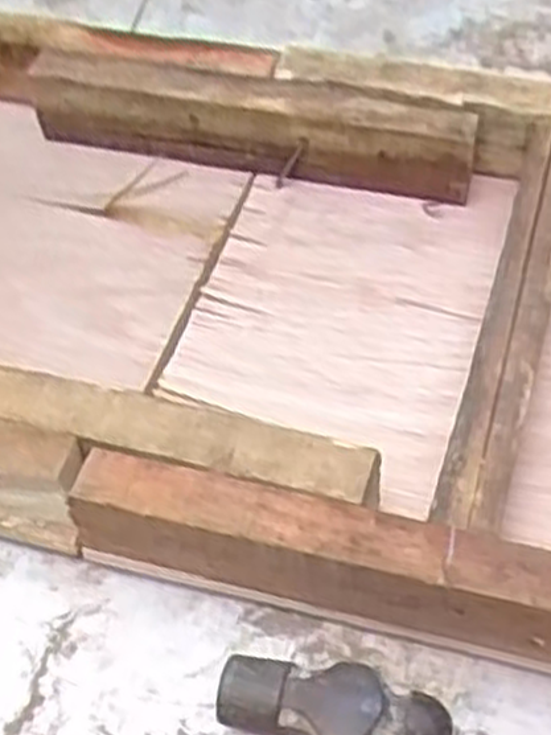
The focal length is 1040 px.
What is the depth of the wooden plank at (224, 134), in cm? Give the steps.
Edge pixels: (29, 86), (473, 157)
True size ~ 30.0 cm
Apparent size = sqrt((473 - 29)**2 + (157 - 86)**2) = 450 px
Depth = focal length * true size / apparent size = 1040 * 30.0 / 450 = 69.3 cm
